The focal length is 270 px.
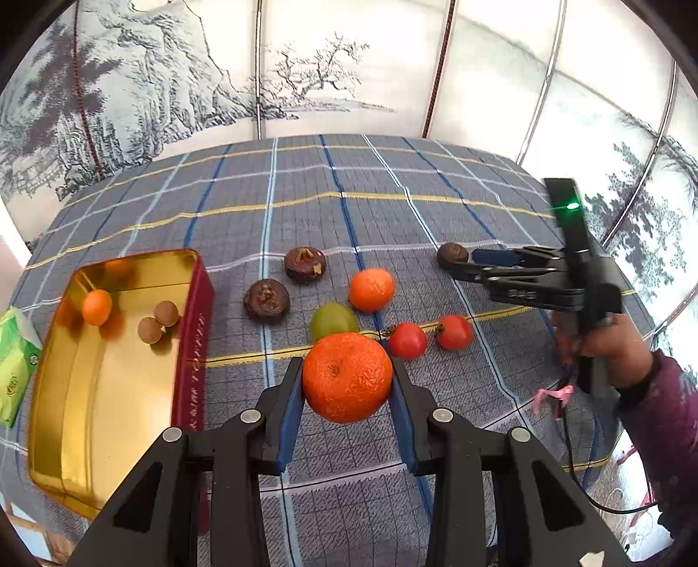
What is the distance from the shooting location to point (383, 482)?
15.6cm

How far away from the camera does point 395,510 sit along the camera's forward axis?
0.466ft

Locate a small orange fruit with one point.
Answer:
[97, 307]

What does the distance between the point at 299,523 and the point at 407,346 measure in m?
0.157

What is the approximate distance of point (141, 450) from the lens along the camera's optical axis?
0.142 metres

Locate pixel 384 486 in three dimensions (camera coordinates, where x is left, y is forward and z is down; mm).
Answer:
(-26, 154, 134)

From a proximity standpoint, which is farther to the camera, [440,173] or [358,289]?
[440,173]

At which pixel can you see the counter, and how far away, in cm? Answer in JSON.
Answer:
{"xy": [393, 209], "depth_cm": 36.3}

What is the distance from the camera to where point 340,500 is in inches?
5.73

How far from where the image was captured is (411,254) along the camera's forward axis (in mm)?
305

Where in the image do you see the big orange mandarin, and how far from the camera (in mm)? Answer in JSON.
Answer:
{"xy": [347, 377], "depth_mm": 94}

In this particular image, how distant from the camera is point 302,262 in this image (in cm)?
25.2

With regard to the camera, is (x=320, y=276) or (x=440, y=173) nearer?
(x=320, y=276)

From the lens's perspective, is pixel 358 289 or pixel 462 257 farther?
pixel 462 257

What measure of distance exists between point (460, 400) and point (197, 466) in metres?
0.203

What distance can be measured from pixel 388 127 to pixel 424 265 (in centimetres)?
59.6

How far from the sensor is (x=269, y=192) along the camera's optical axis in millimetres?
366

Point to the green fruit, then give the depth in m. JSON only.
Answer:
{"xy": [333, 319], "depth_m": 0.203}

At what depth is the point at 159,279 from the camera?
23.2 centimetres

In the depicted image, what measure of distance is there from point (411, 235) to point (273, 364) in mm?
229

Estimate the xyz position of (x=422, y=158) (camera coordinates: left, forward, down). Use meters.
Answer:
(-0.162, 0.512, -0.301)
